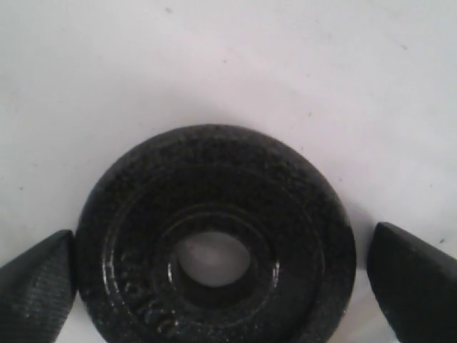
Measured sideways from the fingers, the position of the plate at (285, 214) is 1.8 centimetres right.
